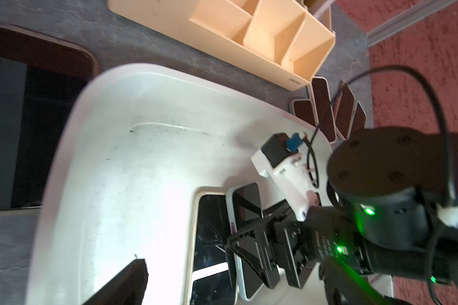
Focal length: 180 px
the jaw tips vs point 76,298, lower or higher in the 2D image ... higher
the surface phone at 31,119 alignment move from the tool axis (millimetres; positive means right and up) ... -183, 46
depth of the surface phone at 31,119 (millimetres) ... 164
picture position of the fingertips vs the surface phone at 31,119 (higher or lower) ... lower
